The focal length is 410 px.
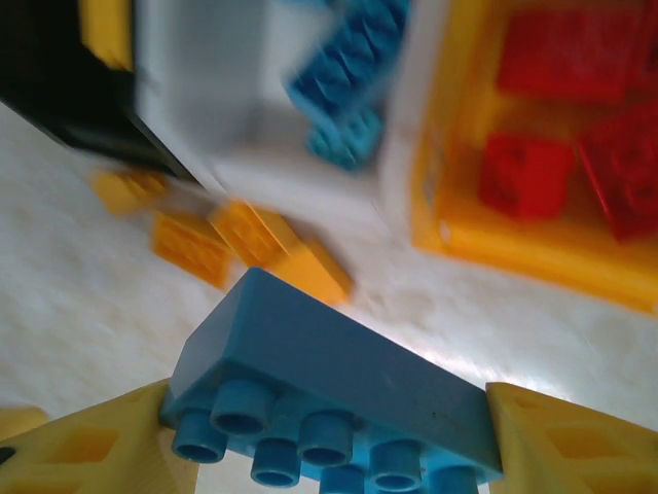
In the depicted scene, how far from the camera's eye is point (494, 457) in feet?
0.267

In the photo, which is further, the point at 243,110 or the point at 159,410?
the point at 243,110

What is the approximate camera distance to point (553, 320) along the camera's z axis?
0.211 meters

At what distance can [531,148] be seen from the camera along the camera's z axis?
15.9 centimetres

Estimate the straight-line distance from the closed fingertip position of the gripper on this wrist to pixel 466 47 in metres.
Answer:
0.115

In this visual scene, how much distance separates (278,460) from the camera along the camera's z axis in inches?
3.07

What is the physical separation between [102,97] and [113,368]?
24.9cm

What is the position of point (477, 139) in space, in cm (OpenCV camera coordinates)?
(7.1, -5.4, 19.3)

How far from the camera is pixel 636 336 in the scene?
0.198m

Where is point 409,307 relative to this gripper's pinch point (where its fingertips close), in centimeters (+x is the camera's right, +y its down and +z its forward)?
(4.7, -0.2, 14.8)

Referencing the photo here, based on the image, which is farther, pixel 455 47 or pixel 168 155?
pixel 168 155

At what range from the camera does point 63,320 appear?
38.6 cm

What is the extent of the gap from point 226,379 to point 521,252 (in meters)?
0.142

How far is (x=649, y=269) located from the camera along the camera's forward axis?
152mm

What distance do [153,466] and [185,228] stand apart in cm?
20.5

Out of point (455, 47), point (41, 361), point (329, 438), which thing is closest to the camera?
point (329, 438)

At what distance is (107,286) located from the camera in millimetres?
345

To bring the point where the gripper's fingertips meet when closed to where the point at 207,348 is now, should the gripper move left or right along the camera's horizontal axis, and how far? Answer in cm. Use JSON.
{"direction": "left", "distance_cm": 2.3}

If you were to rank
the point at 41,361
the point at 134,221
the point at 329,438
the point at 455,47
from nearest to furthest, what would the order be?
the point at 329,438, the point at 455,47, the point at 134,221, the point at 41,361

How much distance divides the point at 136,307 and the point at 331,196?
0.758 ft

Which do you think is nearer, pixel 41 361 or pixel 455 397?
pixel 455 397

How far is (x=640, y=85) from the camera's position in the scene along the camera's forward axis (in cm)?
15.3

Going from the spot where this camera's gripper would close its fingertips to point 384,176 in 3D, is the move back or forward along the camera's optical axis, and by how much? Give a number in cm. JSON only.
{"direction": "forward", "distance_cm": 5.2}

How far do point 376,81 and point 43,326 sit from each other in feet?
1.342

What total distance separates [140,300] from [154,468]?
0.285 metres

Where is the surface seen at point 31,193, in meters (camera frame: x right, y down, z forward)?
(-0.260, -0.050, 0.350)

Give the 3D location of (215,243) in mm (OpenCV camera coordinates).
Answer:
(-72, -5, 254)
